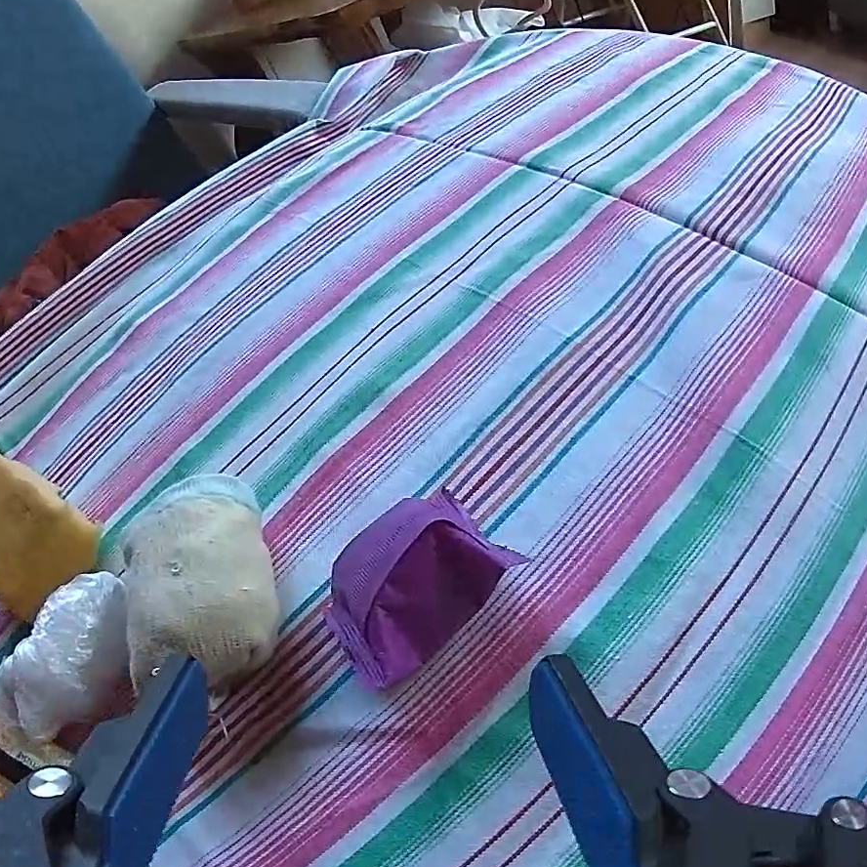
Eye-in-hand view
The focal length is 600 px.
How wide should I open the fingers to get around the purple packet, in inches? A rough figure will do. Tell me briefly.
Answer: Measured across, the purple packet comes to 2 inches.
